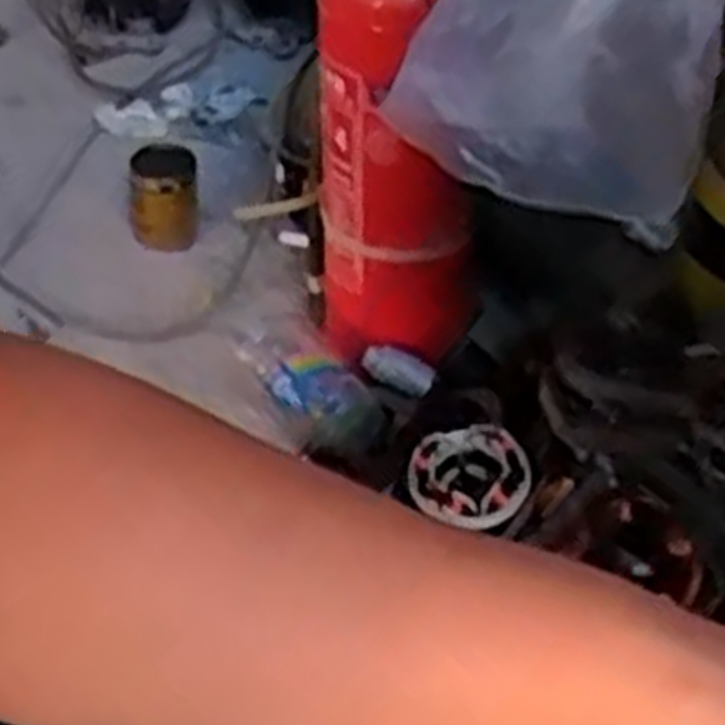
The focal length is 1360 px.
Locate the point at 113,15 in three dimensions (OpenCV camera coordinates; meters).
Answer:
(-0.292, -0.407, 1.564)

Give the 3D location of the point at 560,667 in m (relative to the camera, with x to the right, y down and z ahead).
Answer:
(0.036, 0.055, 0.252)

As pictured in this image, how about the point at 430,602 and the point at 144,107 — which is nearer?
the point at 430,602

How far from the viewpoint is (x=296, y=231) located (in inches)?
50.96

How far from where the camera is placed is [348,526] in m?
0.279

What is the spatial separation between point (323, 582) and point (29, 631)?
0.224ft

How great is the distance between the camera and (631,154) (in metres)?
0.627

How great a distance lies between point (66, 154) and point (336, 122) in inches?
22.56

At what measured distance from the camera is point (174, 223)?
1272mm

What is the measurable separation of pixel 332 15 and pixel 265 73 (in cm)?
60.0

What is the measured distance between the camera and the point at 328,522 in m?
0.282

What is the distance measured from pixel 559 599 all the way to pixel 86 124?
129.3 centimetres

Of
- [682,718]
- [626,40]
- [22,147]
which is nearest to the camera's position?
[682,718]

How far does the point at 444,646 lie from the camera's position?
0.263 metres

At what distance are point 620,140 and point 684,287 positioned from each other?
57.8 cm

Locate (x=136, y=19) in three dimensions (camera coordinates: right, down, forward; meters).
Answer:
(-0.265, -0.404, 1.571)

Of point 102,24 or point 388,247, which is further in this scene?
point 102,24

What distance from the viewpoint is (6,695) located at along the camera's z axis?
1.016 ft

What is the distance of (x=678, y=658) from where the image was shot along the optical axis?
0.246 metres

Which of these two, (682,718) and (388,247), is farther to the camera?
(388,247)

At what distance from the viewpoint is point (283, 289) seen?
1240 mm

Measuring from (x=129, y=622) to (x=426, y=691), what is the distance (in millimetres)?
65

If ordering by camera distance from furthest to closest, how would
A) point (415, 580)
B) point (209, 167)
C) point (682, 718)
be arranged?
1. point (209, 167)
2. point (415, 580)
3. point (682, 718)
